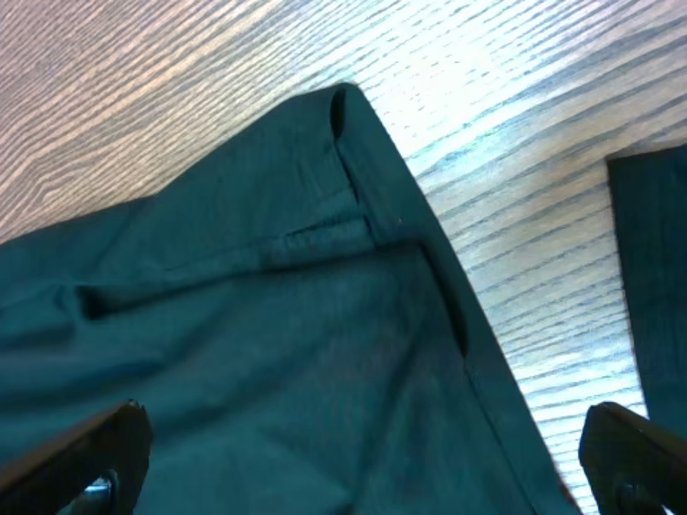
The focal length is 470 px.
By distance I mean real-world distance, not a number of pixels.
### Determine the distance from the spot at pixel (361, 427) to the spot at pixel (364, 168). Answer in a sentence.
It's about 14.5 centimetres.

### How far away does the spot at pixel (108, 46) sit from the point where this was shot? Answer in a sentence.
It's about 25.3 centimetres away.

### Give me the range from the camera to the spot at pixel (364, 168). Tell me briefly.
Estimated at 22.3 centimetres.

